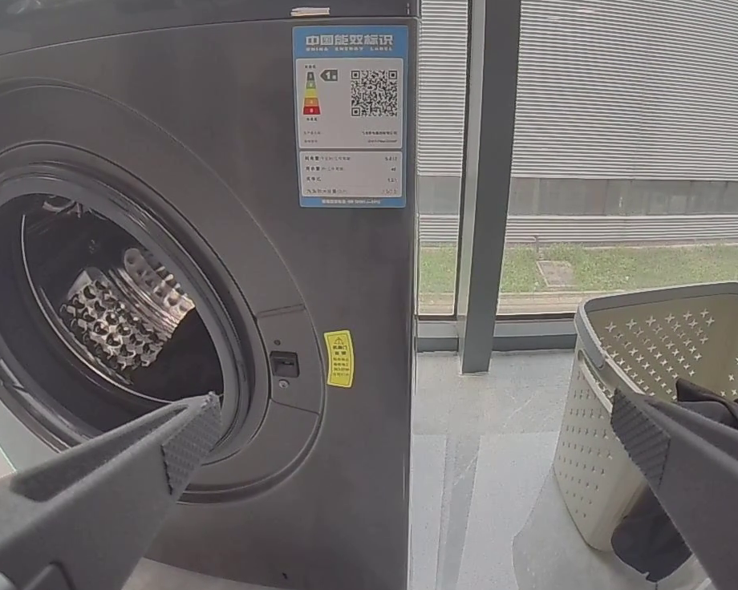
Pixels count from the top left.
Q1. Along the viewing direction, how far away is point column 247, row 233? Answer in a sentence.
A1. Relative to the camera, point column 247, row 233 sits at a depth of 10.9 inches.

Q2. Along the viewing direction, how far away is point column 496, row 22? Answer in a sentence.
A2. Relative to the camera, point column 496, row 22 sits at a depth of 23.3 inches.

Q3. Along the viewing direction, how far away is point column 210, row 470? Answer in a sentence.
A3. Relative to the camera, point column 210, row 470 sits at a depth of 17.3 inches.

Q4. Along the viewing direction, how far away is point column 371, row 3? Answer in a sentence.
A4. Relative to the camera, point column 371, row 3 sits at a depth of 7.5 inches.

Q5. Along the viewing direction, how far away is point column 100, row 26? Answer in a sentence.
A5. Relative to the camera, point column 100, row 26 sits at a depth of 8.1 inches.

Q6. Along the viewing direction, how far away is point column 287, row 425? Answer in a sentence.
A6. Relative to the camera, point column 287, row 425 sits at a depth of 14.9 inches.

